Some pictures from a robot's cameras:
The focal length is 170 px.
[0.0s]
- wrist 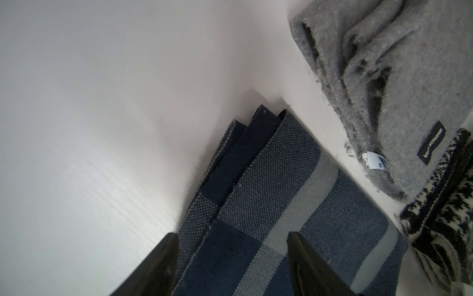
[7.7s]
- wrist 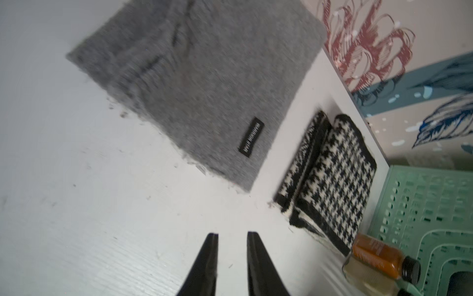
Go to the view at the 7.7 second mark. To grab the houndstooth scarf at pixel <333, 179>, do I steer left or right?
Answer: right
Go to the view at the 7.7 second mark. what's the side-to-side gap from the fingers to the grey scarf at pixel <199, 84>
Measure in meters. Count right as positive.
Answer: -0.038
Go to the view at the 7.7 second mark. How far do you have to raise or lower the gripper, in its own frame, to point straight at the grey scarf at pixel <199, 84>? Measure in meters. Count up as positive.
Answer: 0.061
